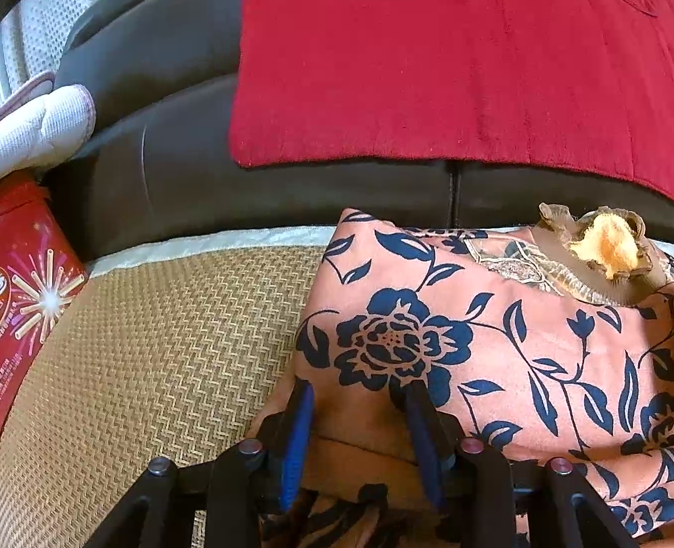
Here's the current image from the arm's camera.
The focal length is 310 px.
Query: How far off is the woven mat at (159, 347) from whoever took this picture?
A) 33.9 centimeters
B) 18.7 centimeters
Result: B)
Query: What is the distance between the camera and the brown frilled collar at (603, 245)?
A) 10.7 centimeters
B) 18.5 centimeters
Result: B)
Query: Who's closer to the camera, the red cloth at (458, 66) or the spot at (304, 512)?
A) the red cloth at (458, 66)
B) the spot at (304, 512)
Result: B)
Query: Determine the distance from the woven mat at (159, 347) to the brown frilled collar at (603, 245).
A) 52.7 centimeters
B) 35.8 centimeters
Result: B)
Query: What's the difference between how far the spot at (365, 192) is and how far the spot at (546, 372) is from the camera?
A) 4.4 centimeters
B) 15.8 centimeters
C) 8.3 centimeters
D) 29.9 centimeters
Result: B)
Query: What is the direct line distance between the spot at (365, 192) and the red cloth at (458, 66)?
A) 9.3 centimeters
B) 16.3 centimeters
Result: B)
